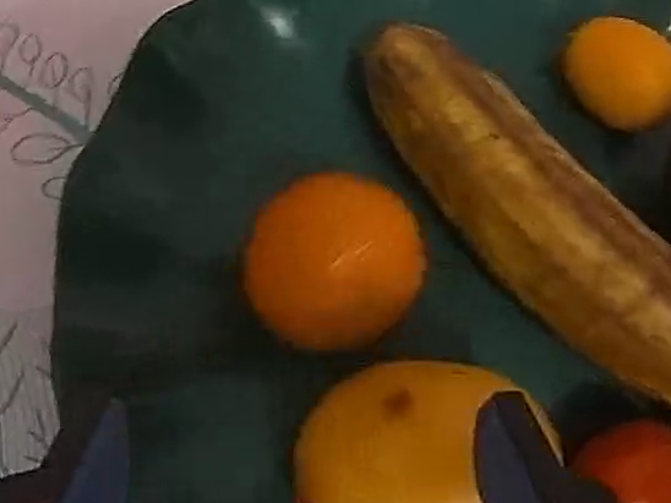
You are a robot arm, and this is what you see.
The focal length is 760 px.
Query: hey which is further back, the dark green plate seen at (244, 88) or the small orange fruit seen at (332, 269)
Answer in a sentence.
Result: When the dark green plate seen at (244, 88) and the small orange fruit seen at (332, 269) are compared by camera distance, the farther is the dark green plate.
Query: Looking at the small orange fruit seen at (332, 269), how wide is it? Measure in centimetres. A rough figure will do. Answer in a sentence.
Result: The width of the small orange fruit seen at (332, 269) is 4 centimetres.
